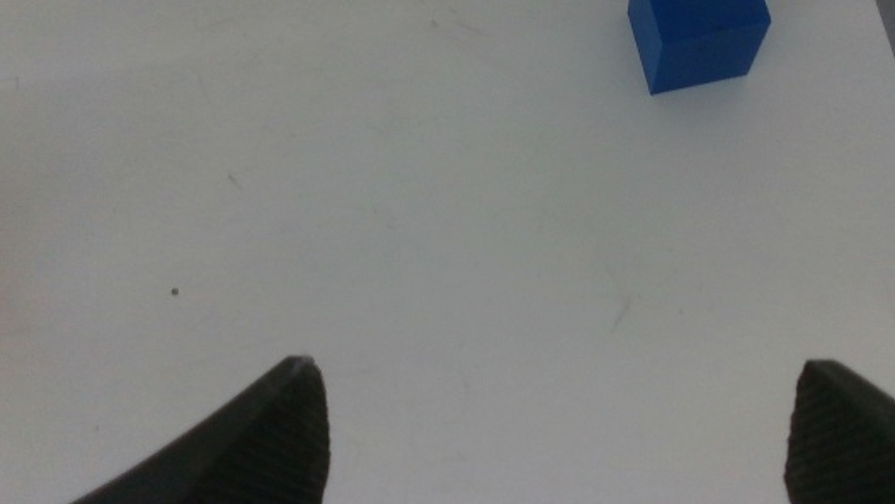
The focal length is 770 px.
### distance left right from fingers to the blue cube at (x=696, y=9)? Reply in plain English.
The sideways correction needed to align the end effector with the blue cube at (x=696, y=9) is 74 millimetres right.

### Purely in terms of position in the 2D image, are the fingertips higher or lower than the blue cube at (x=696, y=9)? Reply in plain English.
The fingertips are lower in the 2D image.

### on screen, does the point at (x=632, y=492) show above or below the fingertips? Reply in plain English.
In the image, the point at (x=632, y=492) is below the fingertips.

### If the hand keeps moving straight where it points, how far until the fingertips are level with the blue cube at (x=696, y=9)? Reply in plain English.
For the fingertips to be even with the blue cube at (x=696, y=9), the arm must advance 257 millimetres.

